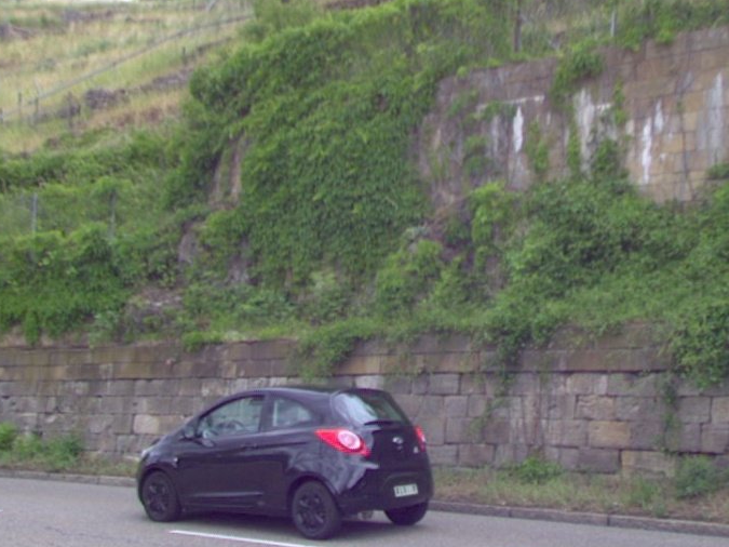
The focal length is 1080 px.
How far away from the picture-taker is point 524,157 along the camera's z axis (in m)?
15.2

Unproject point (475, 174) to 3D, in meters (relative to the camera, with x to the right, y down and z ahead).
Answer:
(1.60, -1.35, 15.57)

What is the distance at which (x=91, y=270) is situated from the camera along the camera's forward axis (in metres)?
18.9

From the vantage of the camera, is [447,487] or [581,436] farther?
[581,436]

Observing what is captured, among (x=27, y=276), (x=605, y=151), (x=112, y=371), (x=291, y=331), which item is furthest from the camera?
(x=27, y=276)

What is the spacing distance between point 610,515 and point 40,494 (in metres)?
9.00

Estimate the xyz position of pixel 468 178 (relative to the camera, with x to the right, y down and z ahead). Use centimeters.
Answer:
(148, -129, 1544)

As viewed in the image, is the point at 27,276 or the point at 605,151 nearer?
the point at 605,151

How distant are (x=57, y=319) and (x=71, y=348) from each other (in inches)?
21.9

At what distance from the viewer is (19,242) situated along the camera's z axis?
21.9 metres

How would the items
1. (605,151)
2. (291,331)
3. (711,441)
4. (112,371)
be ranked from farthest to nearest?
(112,371)
(291,331)
(605,151)
(711,441)

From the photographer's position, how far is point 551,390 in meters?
12.6

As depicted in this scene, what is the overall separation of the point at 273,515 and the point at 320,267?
6.96 metres

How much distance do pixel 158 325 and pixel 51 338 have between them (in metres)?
2.41

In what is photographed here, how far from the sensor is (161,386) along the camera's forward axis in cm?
1690

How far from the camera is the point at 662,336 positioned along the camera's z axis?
11.5 metres

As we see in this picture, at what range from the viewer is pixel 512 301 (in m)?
13.4

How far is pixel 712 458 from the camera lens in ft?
37.0

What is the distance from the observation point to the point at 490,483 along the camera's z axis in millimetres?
9988

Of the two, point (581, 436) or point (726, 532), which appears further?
point (581, 436)

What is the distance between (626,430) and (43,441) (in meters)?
10.6

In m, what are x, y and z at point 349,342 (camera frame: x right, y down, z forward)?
(-0.20, 0.92, 14.62)

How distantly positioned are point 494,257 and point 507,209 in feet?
2.15
